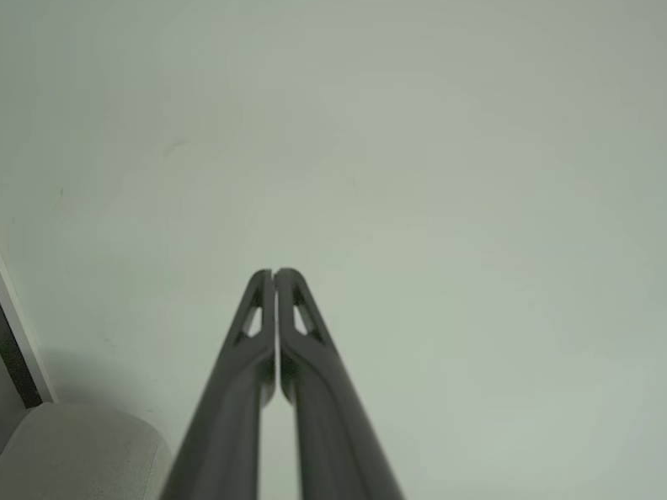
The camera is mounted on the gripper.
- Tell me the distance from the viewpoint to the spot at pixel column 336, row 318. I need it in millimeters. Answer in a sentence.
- In this image, the depth of the spot at pixel column 336, row 318 is roughly 719 mm.
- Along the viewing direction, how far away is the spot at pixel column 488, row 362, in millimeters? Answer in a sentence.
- The camera is separated from the spot at pixel column 488, row 362 by 807 mm.
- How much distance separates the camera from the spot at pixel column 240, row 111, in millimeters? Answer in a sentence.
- The depth of the spot at pixel column 240, row 111 is 518 mm.
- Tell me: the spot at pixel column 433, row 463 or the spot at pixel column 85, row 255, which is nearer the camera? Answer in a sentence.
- In the depth comparison of the spot at pixel column 433, row 463 and the spot at pixel column 85, row 255, the closer one is the spot at pixel column 85, row 255.
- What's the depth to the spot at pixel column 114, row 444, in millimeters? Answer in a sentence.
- Measured from the camera, the spot at pixel column 114, row 444 is 593 mm away.
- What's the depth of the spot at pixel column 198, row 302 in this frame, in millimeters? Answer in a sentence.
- Along the camera's viewing axis, the spot at pixel column 198, row 302 is 671 mm out.
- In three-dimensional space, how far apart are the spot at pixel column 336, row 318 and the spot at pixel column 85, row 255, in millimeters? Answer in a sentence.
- From the spot at pixel column 336, row 318 to the spot at pixel column 85, row 255 it is 428 mm.
